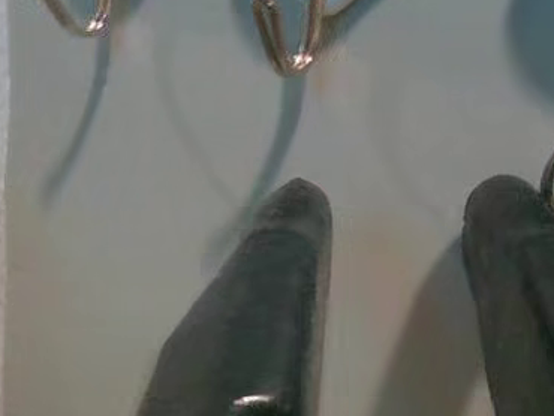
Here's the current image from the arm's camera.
- Determine whether point (535,190) is located at a distance greater than 5.8 cm from the camera. Return a boolean.
= true
- What's the distance to point (3,338) from the camera position in centimetres? No need to be exact. Just the number.
= 20
- what is distance of point (285,115) to the camera
Use centimetres. No need to be exact. Just the number.
= 12
- Please tell me the depth of point (351,18) as seen from the camera. Use centimetres. No need to be exact. Just the number.
= 11
- What's the z-distance of point (56,127) from the camera in centimetres? No need to be exact. Just the number.
= 17
- Estimate the true distance between point (32,237) and point (535,190). Use centimetres. No need to be exact. Just the number.
= 15
- Tell me: point (32,237) or point (521,104), which is nearer the camera?
= point (521,104)
- what's the real distance point (351,18) to point (3,338)
Use centimetres. No need to be exact. Just the number.
= 16
